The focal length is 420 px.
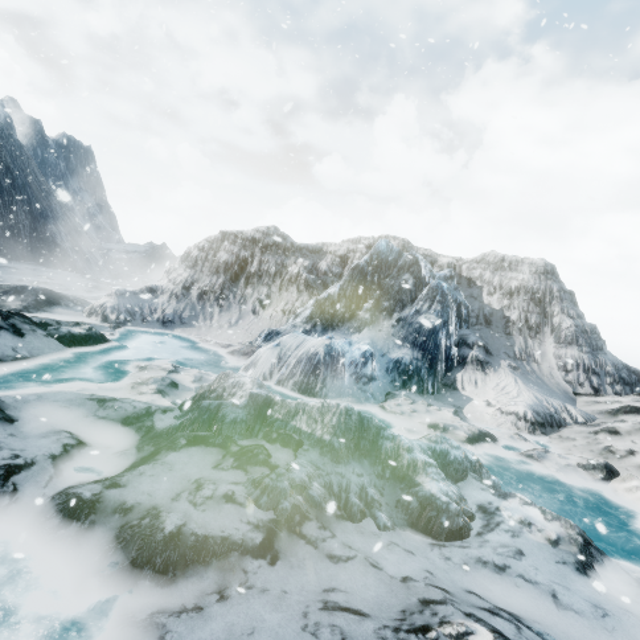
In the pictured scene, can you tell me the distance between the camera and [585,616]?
4422mm

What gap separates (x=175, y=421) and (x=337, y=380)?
546 cm

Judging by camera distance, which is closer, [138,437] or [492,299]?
[138,437]

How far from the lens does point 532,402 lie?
41.1 feet

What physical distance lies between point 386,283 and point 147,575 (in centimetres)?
1490

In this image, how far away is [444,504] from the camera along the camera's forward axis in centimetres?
555

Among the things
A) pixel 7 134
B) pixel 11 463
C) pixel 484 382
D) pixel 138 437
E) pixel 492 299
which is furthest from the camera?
pixel 7 134

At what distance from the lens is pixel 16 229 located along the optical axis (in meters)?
30.8

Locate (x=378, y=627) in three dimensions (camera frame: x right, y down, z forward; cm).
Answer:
(50, 264, 353)

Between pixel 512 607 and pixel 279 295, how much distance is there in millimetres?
15826

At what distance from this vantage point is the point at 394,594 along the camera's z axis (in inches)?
160

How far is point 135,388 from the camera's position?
8729mm

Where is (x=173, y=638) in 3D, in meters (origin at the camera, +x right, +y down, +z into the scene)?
(-1.14, 2.49, 3.17)

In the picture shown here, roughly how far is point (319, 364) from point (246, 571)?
7482 millimetres

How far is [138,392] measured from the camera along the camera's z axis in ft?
28.0

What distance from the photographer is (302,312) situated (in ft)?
55.6

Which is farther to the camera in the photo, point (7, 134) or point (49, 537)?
point (7, 134)

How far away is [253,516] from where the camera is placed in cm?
455

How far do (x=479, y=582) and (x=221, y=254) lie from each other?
1762 cm

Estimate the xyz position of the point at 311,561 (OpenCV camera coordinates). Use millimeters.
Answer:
(-93, 2536, 4334)

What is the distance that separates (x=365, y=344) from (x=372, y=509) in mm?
8808

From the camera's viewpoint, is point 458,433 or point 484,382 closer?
point 458,433

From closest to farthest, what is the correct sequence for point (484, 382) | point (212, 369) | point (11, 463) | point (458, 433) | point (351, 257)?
point (11, 463), point (458, 433), point (212, 369), point (484, 382), point (351, 257)
